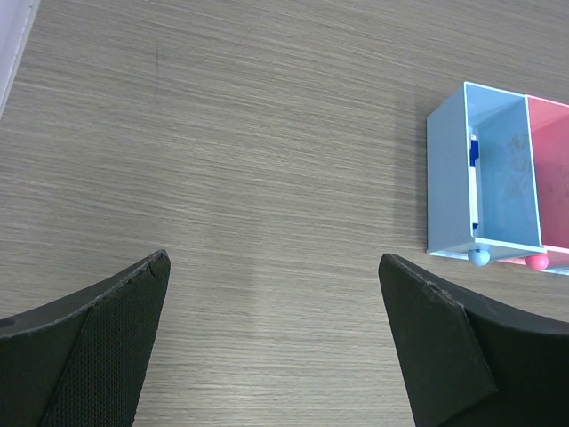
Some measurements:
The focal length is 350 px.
Of the two, pixel (x=51, y=24) and pixel (x=458, y=392), the farther is pixel (x=51, y=24).
Measured from the camera, pixel (x=472, y=161) is 40 centimetres away.
Judging by eye, pixel (x=49, y=40) is 33 centimetres from the camera.
